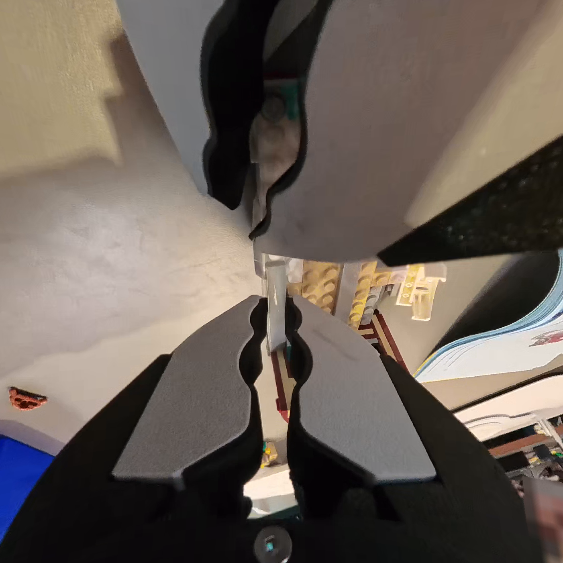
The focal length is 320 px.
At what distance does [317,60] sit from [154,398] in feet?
0.245

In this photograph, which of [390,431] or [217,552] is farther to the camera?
[390,431]

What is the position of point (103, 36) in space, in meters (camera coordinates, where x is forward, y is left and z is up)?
(0.095, 0.047, 0.062)

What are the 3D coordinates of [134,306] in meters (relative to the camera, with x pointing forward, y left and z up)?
(0.160, 0.073, -0.015)

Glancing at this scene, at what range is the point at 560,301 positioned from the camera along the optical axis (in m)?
0.147

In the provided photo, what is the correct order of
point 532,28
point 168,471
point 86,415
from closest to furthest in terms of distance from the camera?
point 532,28 → point 168,471 → point 86,415

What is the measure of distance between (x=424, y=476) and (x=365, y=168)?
0.057m

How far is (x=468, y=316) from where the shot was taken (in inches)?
8.51

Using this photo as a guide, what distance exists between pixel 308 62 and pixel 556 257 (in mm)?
211

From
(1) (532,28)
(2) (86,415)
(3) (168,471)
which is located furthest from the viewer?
(2) (86,415)

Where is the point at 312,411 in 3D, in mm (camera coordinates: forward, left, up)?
(74, -7, -32)

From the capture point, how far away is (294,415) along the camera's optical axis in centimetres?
7.3

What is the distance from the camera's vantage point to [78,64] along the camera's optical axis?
97 mm

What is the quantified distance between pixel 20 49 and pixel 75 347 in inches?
5.26

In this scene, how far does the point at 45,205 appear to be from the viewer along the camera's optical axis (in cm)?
12.0

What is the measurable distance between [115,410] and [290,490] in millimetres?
374

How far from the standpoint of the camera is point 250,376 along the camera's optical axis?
101mm

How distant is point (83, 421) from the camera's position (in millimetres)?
228

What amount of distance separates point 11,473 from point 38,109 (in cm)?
25.1

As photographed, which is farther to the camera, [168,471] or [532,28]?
[168,471]

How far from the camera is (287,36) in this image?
0.098 m

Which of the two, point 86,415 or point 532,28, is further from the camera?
point 86,415

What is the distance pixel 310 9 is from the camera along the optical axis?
3.72 inches
